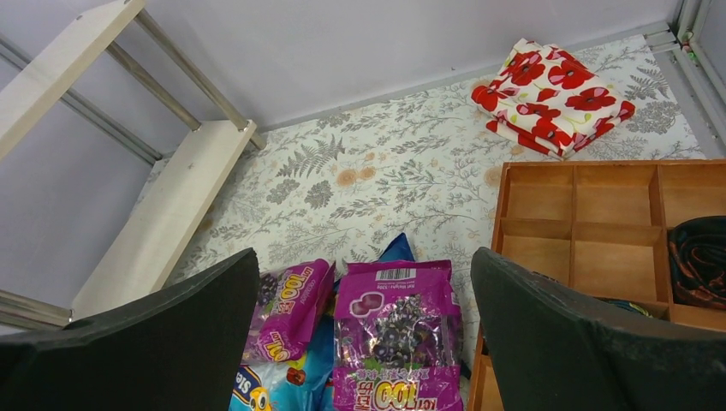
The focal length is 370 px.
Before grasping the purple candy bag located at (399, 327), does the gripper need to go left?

no

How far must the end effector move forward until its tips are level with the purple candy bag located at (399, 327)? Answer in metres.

Roughly 0.073 metres ahead of the tips.

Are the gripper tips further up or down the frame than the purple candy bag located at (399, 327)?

In the frame, the gripper tips appear further up.

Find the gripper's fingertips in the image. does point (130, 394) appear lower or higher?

Point (130, 394) is lower in the image.

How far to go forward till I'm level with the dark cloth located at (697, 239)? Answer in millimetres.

Looks like 125 millimetres.

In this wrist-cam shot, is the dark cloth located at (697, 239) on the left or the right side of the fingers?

For the dark cloth located at (697, 239), it's right.

